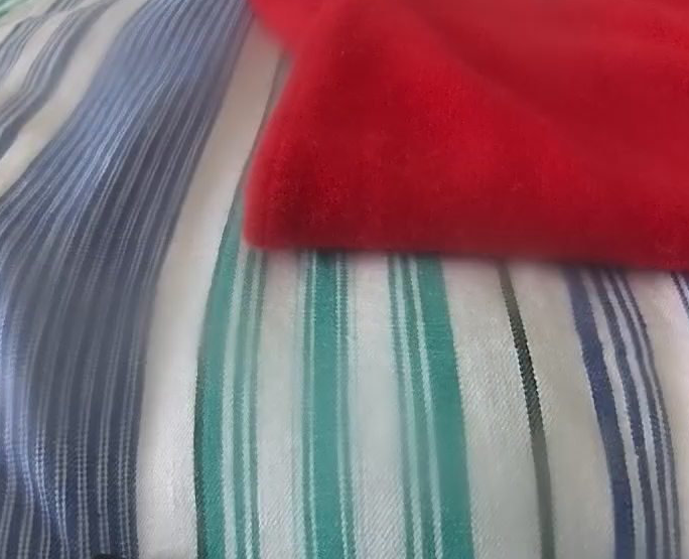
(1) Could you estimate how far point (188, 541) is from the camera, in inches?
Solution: ~3.6 in
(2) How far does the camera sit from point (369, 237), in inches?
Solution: ~5.2 in
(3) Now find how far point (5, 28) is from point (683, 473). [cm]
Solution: ~32.0 cm
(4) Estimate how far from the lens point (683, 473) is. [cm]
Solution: ~9.5 cm
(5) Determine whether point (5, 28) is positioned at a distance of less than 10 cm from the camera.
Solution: No
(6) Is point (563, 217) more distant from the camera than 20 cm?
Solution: No
